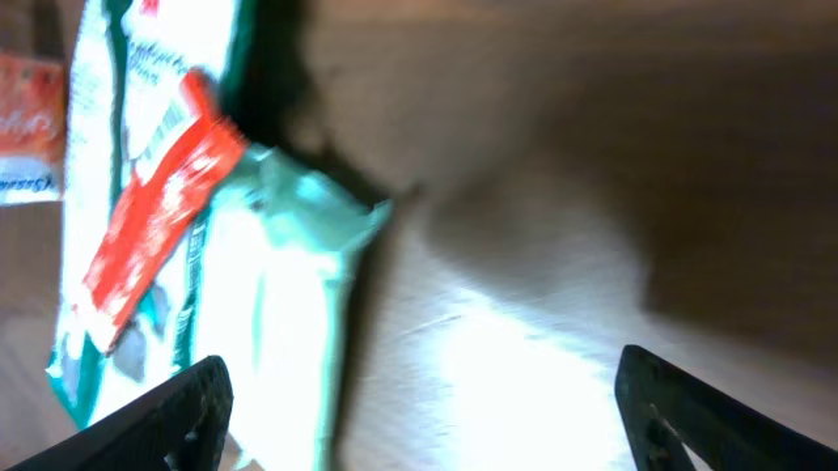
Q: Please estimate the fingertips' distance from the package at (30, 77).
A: From the end effector fingertips to the package at (30, 77) it is 0.252m.
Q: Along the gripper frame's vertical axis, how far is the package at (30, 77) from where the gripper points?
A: In gripper coordinates, the vertical correction needed to align with the package at (30, 77) is 0.055m up.
